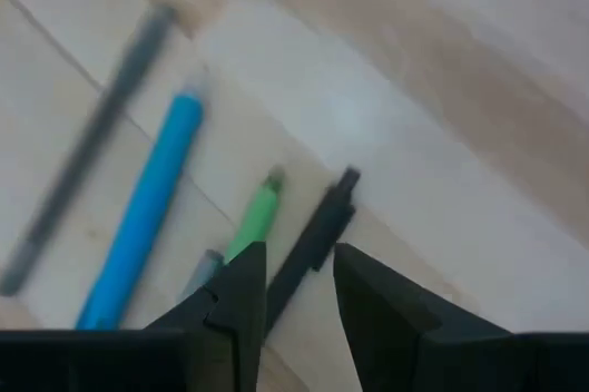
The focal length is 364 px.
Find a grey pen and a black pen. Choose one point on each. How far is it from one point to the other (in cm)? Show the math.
Grey pen: pixel (87, 147), depth ≈ 16.5 cm
Black pen: pixel (320, 232), depth ≈ 14.5 cm
Gap in the image plane ≈ 10.9 cm
Depth gap = 16.5 − 14.5 = 2.0 cm
Straight-line distance = √(gap in the image plane² + depth gap²) = √(10.9² + 2.0²) = 11.1 cm
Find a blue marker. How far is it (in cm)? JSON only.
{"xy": [148, 208], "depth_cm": 14.8}
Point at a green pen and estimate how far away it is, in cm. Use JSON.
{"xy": [255, 214], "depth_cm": 14.9}
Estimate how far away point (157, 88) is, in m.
0.163
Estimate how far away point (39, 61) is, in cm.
17.4
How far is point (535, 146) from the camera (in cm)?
13.7
